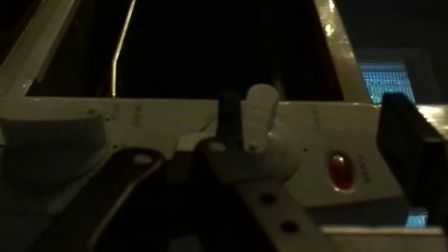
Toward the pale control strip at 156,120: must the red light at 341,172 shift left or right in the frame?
left
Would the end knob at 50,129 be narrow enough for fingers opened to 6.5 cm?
yep
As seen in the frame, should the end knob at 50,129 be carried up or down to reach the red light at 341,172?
down
